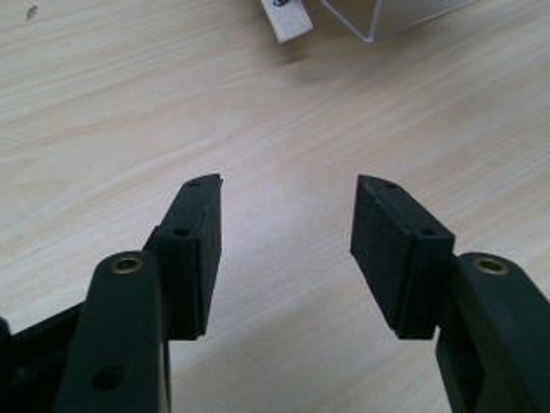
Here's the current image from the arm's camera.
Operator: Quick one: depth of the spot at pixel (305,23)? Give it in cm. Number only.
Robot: 20.7
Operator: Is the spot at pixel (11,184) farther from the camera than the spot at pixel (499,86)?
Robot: no
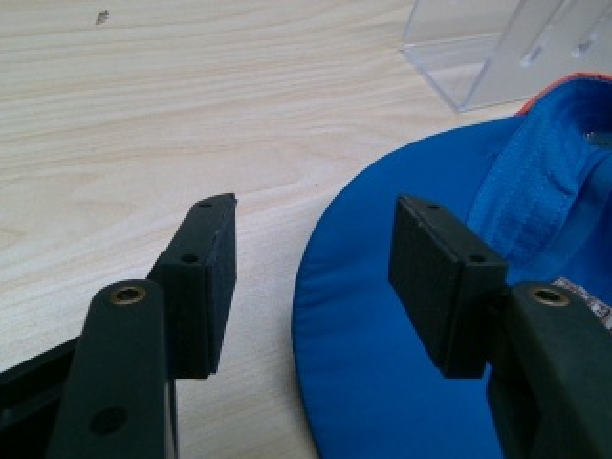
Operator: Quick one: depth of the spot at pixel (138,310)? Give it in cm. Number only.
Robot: 6.8
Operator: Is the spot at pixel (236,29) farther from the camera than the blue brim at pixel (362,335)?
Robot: yes
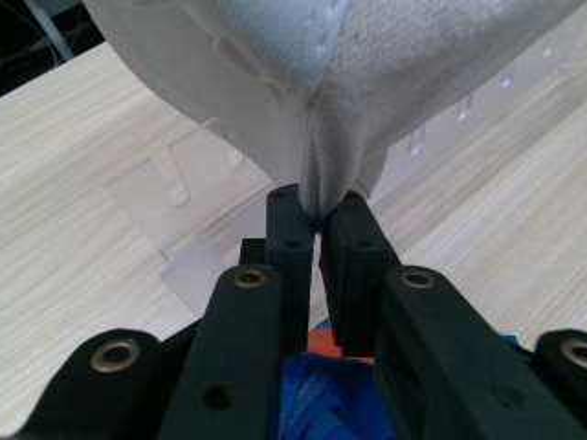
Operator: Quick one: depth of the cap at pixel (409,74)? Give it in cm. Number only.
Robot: 8.1
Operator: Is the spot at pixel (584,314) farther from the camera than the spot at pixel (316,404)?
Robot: yes
